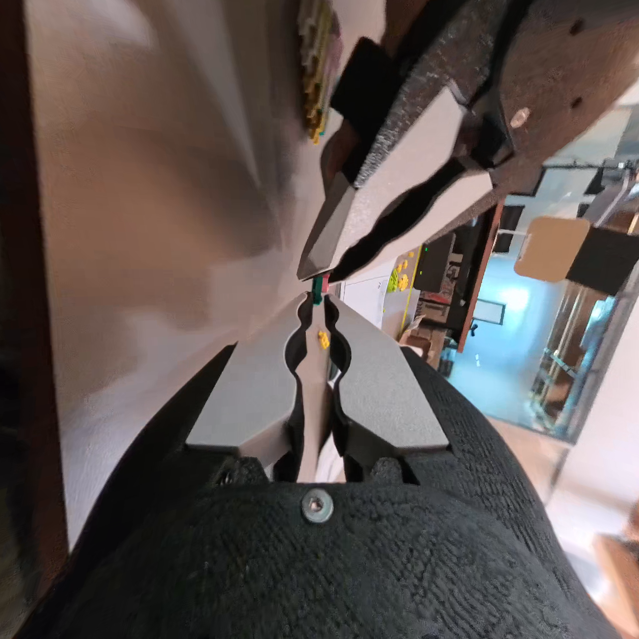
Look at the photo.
From the lens, the spot at 177,85 is about 8.7cm away.
The spot at 554,226 lies at roughly 136.5cm from the camera.
Along the camera's viewing axis, the spot at 287,112 is 13.4cm out.
Comparing how far the spot at 62,477 and the spot at 592,327 are from the camera, the nearer is the spot at 62,477.
